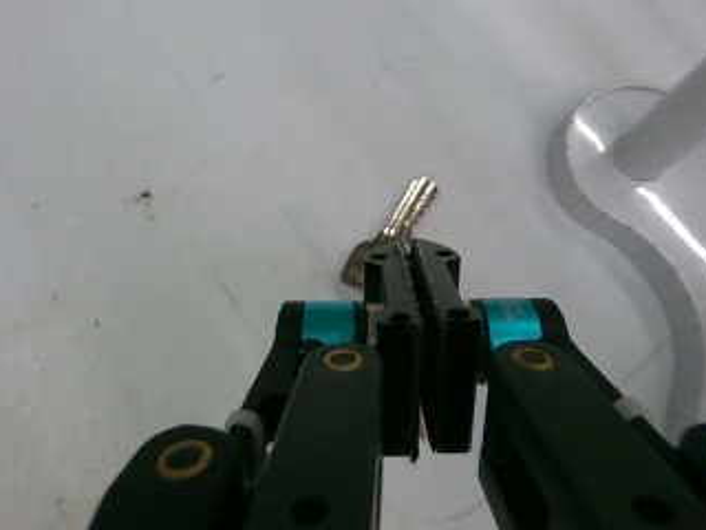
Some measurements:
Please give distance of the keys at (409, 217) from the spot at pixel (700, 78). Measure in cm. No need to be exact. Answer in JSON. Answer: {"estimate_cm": 10}
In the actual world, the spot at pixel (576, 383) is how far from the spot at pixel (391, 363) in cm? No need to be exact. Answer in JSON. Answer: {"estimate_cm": 3}
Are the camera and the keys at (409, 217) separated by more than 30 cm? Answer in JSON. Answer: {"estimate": false}
